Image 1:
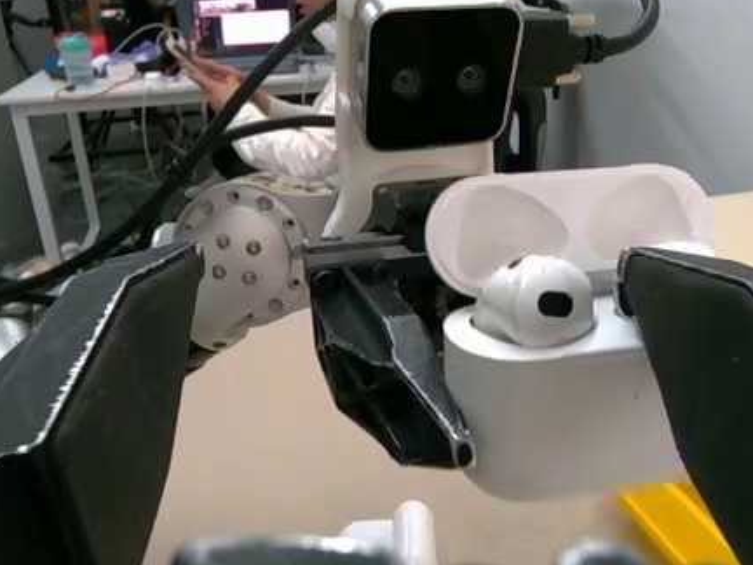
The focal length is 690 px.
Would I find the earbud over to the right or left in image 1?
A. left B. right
B. right
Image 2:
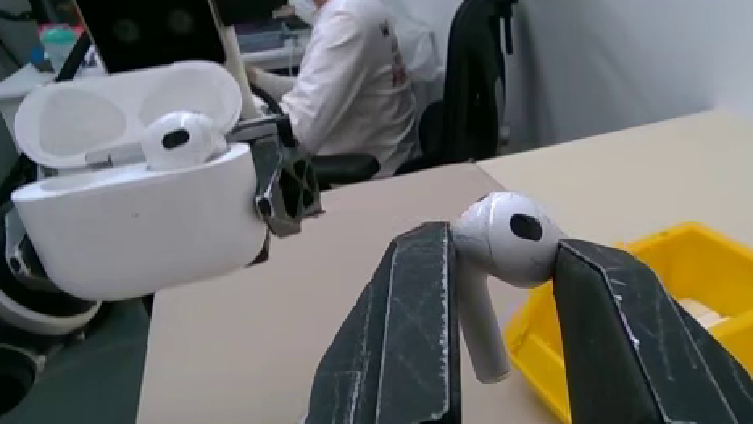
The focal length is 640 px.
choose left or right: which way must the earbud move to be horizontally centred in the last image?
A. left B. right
B. right
